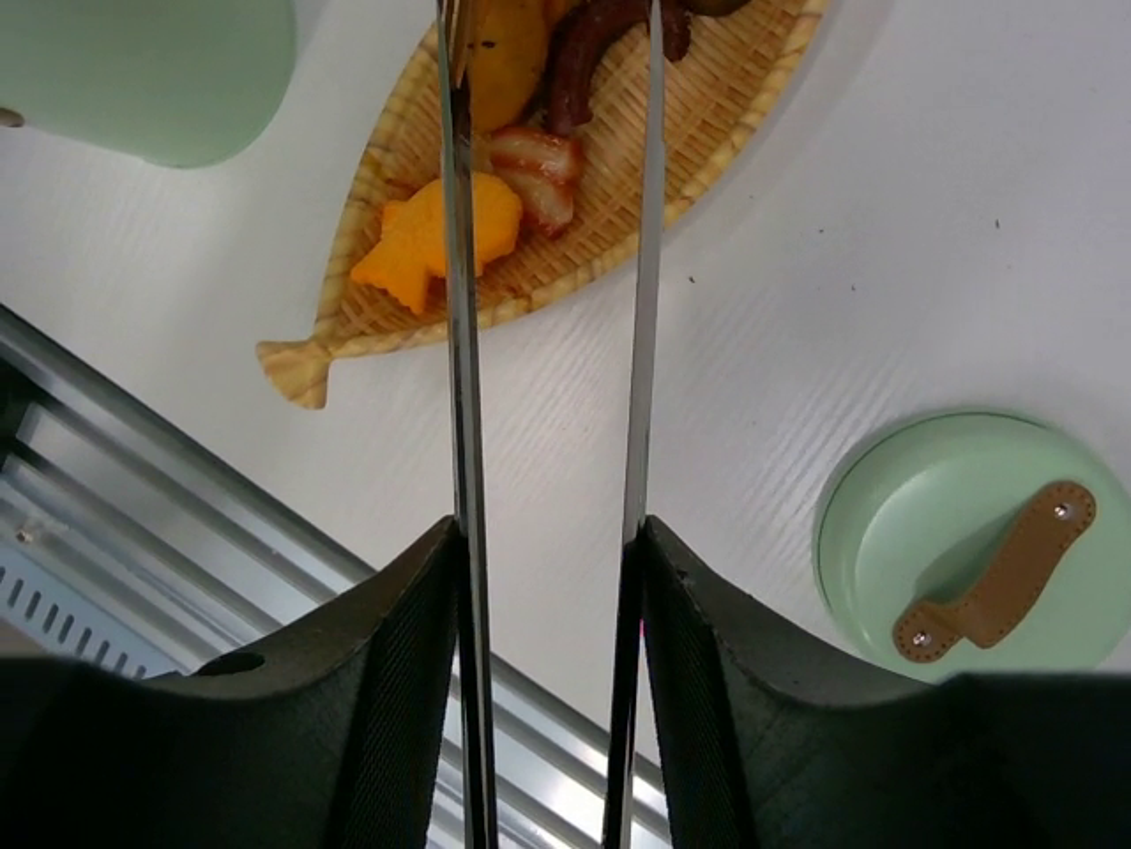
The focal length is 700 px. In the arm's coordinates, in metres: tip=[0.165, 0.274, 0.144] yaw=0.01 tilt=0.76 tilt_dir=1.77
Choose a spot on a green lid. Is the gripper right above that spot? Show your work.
Green lid: at (925, 503)
Where the gripper would land: (609, 439)
Offset right in the picture ≈ 0.114 m
Offset up in the picture ≈ -0.015 m
Picture right, in the arm's axes = (cos(yaw), sin(yaw)) = (cos(0.01), sin(0.01)) = (1.000, 0.010)
Picture up, in the arm's axes = (-sin(yaw), cos(yaw)) = (-0.010, 1.000)
Move = offset right · picture right + offset up · picture up = 0.114 · (1.000, 0.010) + (-0.015) · (-0.010, 1.000) = (0.114, -0.014) m
Target = tip + move = (0.165, 0.274) + (0.114, -0.014) = (0.279, 0.260) m
Distance to move = √(0.114² + (-0.014)²) = 0.115 m
Lined up (within 0.02 m)? 0.115 ≥ 0.02, so no
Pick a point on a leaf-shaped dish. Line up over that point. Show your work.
Leaf-shaped dish: at (725, 87)
Where the gripper would land: (609, 439)
Offset right in the picture ≈ 0.039 m
Offset up in the picture ≈ 0.126 m
Picture right, in the arm's axes = (cos(yaw), sin(yaw)) = (cos(0.01), sin(0.01)) = (1.000, 0.010)
Picture up, in the arm's axes = (-sin(yaw), cos(yaw)) = (-0.010, 1.000)
Move = offset right · picture right + offset up · picture up = 0.039 · (1.000, 0.010) + 0.126 · (-0.010, 1.000) = (0.038, 0.126) m
Target = tip + move = (0.165, 0.274) + (0.038, 0.126) = (0.203, 0.400) m
Distance to move = √(0.038² + 0.126²) = 0.132 m
Already lined up (within 0.02 m)? 0.132 ≥ 0.02, so no
